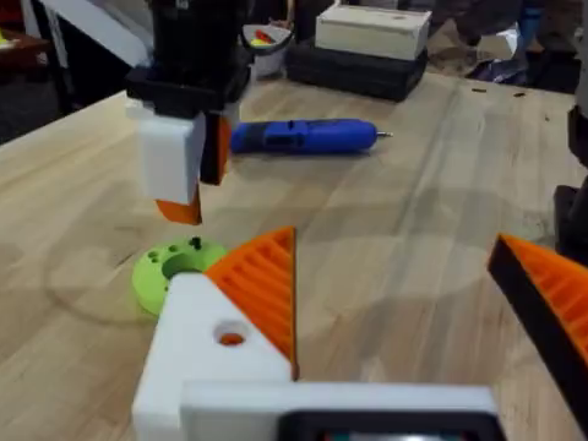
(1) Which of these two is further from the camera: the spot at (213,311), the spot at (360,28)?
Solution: the spot at (360,28)
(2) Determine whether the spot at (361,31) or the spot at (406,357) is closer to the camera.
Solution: the spot at (406,357)
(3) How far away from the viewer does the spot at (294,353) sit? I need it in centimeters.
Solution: 14.0cm
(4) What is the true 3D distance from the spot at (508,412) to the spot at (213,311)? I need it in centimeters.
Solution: 27.0cm
